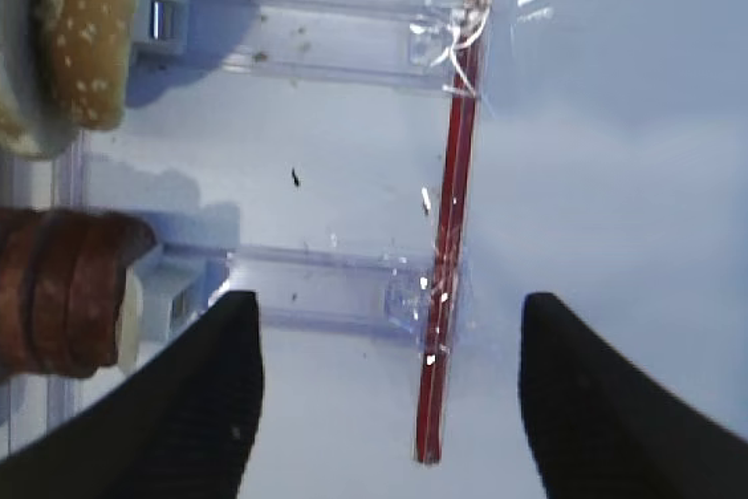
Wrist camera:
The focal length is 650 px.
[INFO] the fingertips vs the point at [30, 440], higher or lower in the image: higher
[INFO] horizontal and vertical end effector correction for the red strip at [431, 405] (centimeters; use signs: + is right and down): [1.9, 13.4]
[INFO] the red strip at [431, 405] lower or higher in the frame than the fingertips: lower
